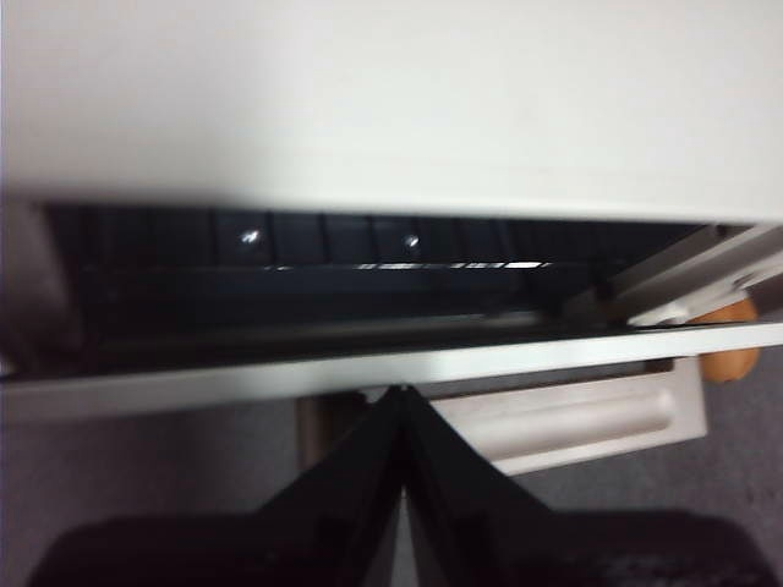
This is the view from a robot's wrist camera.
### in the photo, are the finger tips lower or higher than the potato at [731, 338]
Lower.

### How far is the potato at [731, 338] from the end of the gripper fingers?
Approx. 151 mm.

